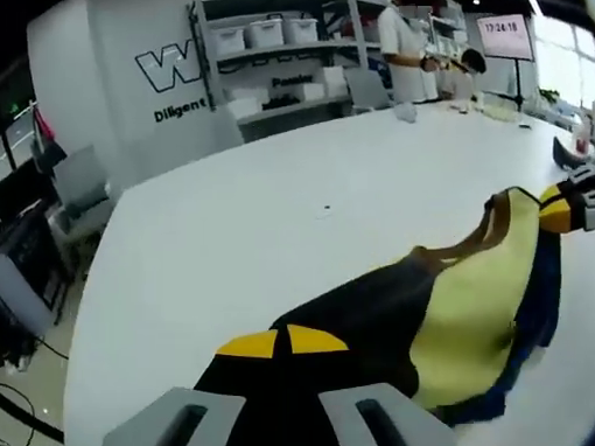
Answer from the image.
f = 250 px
### I'd like the distance from the camera to the person at <403, 37>.
43.9 inches.

### What depth would a depth sensor at the camera report for the white table at <233, 230>?
Roughly 16.4 inches.

### depth of pixel <112, 124>
Roughly 66.7 inches.

### Pixel <281, 99> — depth?
Approximately 79.0 inches.

### How much larger is the depth of pixel <149, 99> than that of pixel <72, 176>?
About 20.2 inches further away.

### Camera-to-pixel <107, 363> range?
Depth: 8.0 inches.

